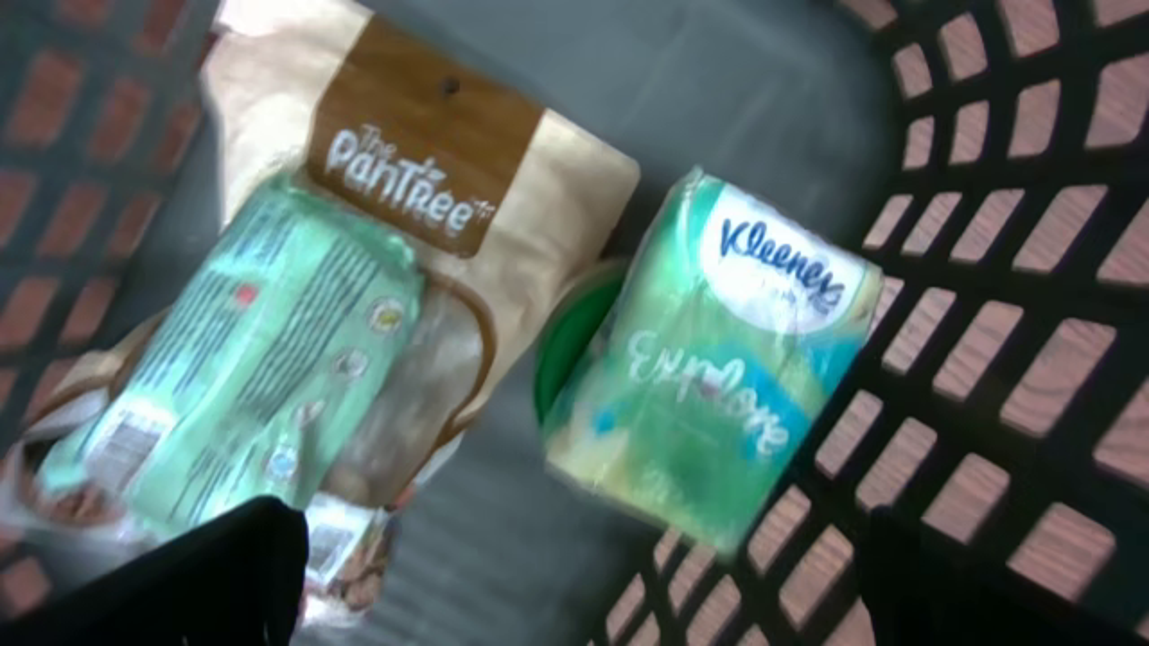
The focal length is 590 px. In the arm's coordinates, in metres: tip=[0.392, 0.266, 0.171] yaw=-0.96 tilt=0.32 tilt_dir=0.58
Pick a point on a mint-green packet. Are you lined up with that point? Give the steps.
Mint-green packet: pixel (727, 341)
Where the gripper would land: (570, 450)
Gap right in the picture: about 0.034 m
Gap up in the picture: about 0.025 m
Picture right, in the arm's axes = (cos(yaw), sin(yaw)) = (cos(-0.96), sin(-0.96)) = (0.574, -0.819)
Picture up, in the arm's axes = (-sin(yaw), cos(yaw)) = (0.819, 0.574)
Move = gap right * picture right + gap up * picture up = 0.034 * (0.574, -0.819) + 0.025 * (0.819, 0.574) = (0.040, -0.013) m
Goal = tip + move = (0.392, 0.266) + (0.040, -0.013) = (0.432, 0.253) m
Distance to move = sqrt(0.040^2 + (-0.013)^2) = 0.042 m
Lined up (within 0.02 m)? 0.042 >= 0.02, so no
